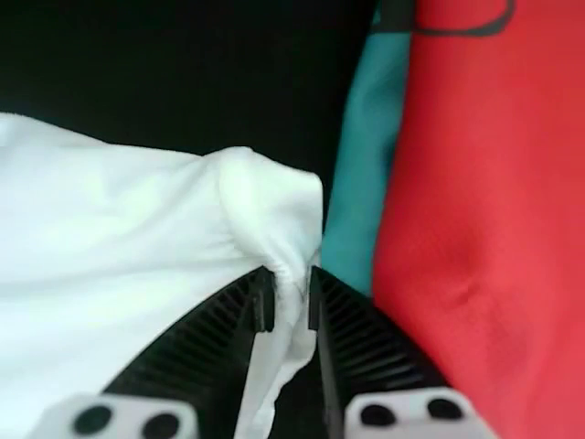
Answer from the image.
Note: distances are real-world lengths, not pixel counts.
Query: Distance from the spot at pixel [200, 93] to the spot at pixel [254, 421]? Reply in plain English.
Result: Looks like 0.117 m.
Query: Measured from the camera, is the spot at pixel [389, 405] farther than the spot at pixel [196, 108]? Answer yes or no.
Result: No.
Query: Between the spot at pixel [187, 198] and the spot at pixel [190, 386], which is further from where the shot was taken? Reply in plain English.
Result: I think the spot at pixel [187, 198].
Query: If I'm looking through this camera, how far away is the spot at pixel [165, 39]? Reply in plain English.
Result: Its depth is about 0.133 m.
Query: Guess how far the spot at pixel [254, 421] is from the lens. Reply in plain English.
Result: Maybe 0.151 m.
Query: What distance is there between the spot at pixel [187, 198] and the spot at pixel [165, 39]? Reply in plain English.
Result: My estimate is 0.051 m.
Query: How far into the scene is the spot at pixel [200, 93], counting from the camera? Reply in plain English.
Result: About 0.137 m from the camera.
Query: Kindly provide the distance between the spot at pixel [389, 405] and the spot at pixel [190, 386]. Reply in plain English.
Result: Straight line: 0.039 m.
